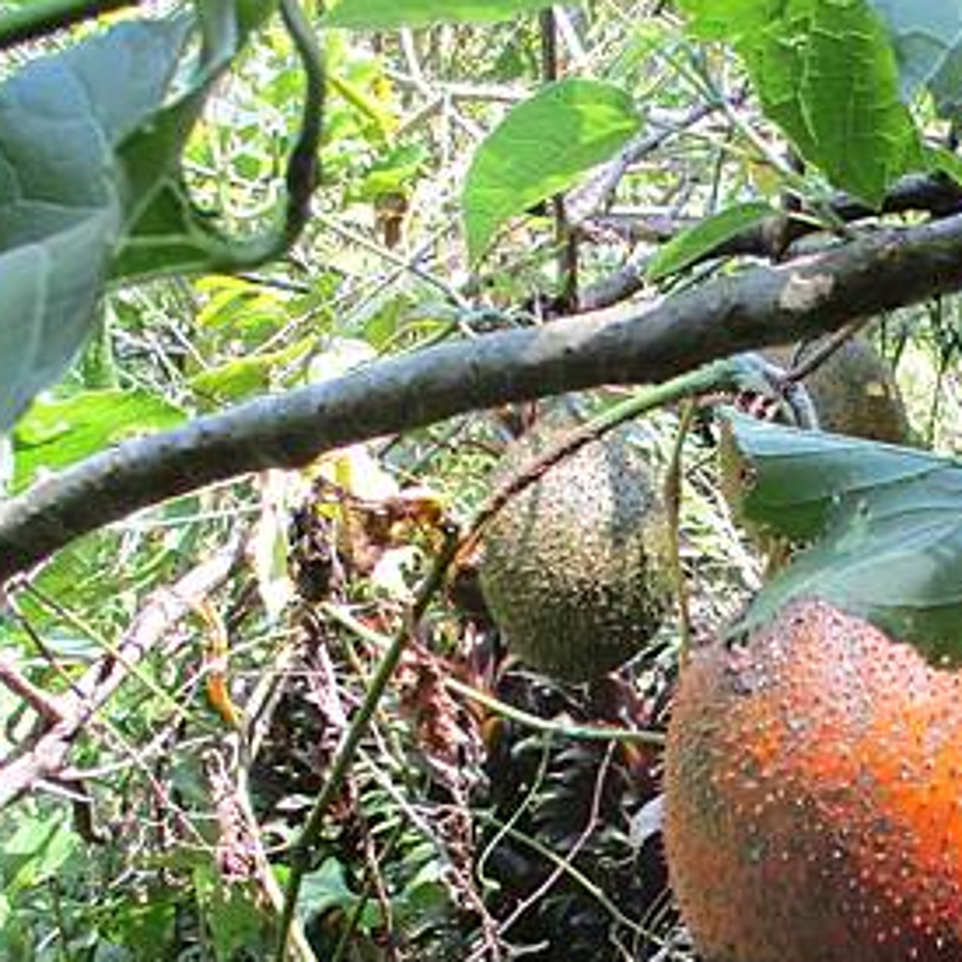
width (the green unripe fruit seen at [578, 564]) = 9.8 cm.
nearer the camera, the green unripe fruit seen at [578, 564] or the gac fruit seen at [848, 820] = The gac fruit.
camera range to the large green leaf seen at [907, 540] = 91.1 cm.
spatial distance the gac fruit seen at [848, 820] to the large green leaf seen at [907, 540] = 9.4 cm.
